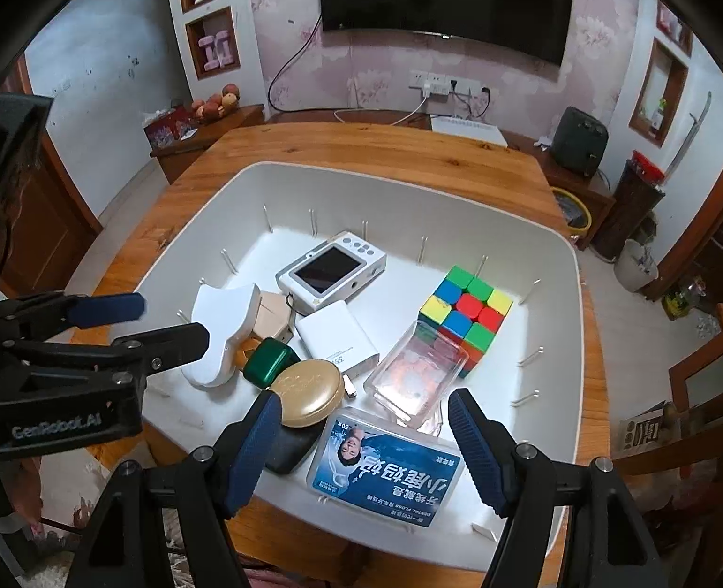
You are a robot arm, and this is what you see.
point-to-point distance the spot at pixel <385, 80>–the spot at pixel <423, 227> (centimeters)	130.2
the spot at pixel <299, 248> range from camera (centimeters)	29.8
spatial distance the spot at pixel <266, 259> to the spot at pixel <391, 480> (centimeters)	23.9
